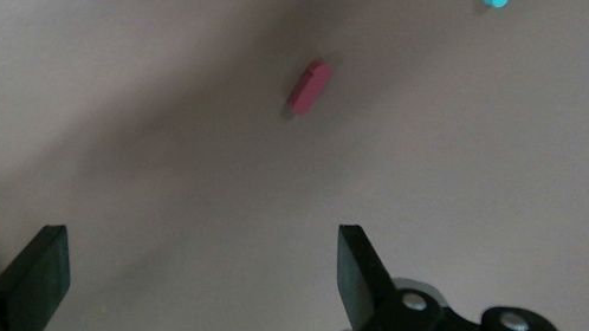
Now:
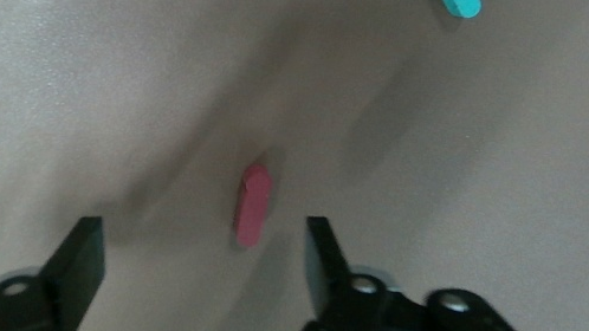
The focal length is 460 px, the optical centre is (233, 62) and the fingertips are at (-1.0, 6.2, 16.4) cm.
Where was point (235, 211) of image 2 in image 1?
[294, 89]
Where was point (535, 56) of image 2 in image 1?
[525, 49]
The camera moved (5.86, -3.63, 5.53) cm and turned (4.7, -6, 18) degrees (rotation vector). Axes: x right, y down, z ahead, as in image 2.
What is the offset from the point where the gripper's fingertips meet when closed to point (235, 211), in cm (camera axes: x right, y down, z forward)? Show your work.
Match in image 1: (294, 89)
Lens distortion: small
Without the rotation = (294, 89) rotated by (-4.7, 6, -18) degrees = (355, 99)
Shift in x = 355 - 235 = 120 px
Pixels from centre = 355 - 233 = 122 px
Depth = (focal length * move right - pixels from centre * move ahead) / shift = (460 * 5.86 - 122 * 5.53) / 120 = (2695.6 - 674.66) / 120 = 2020.94 / 120 = 16.8 cm
Right of the camera = (x - centre x) * depth / focal length = (235 - 233) * 16.8 / 460 = 0.1 cm
Down from the camera = (y - centre y) * depth / focal length = (211 - 62) * 16.8 / 460 = 5.4 cm
Offset = (right, down, depth) - fingertips = (0.1, 5.4, 16.8) - (-1.0, 6.2, 16.4) = (1.1, -0.8, 0.4) cm
Between the fingers? yes
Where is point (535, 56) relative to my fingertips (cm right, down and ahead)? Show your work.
Match in image 1: (525, 49)
Lens distortion: small
Without the rotation = (525, 49) rotated by (-4.7, 6, -18) degrees = (580, -17)
Shift in y = -17 - 56 = -73 px
Pixels from centre = -17 - 62 = -79 px
Depth = (focal length * move down - pixels from centre * move ahead) / shift = (460 * (-3.63) - (-79) * 5.53) / (-73) = (-1669.8 - (-436.87)) / (-73) = -1232.93 / (-73) = 16.9 cm
Right of the camera: about 11.3 cm
Down from the camera: about -0.2 cm
Offset = (right, down, depth) - fingertips = (11.3, -0.2, 16.9) - (-1.0, 6.2, 16.4) = (12.3, -6.4, 0.5) cm
Between the fingers? no
